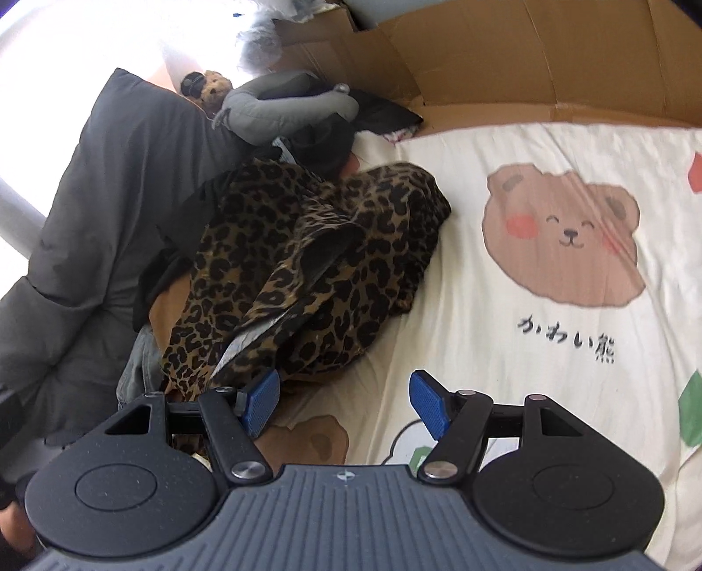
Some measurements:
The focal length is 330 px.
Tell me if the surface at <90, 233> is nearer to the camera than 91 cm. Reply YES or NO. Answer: YES
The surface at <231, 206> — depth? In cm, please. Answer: Its depth is about 37.9 cm.
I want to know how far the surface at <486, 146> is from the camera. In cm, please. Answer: Roughly 41.1 cm from the viewpoint.
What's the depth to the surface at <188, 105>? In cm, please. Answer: That's 54.6 cm.
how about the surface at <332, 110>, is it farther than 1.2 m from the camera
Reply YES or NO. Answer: NO
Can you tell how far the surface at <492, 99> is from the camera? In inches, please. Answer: Maybe 19.5 in.
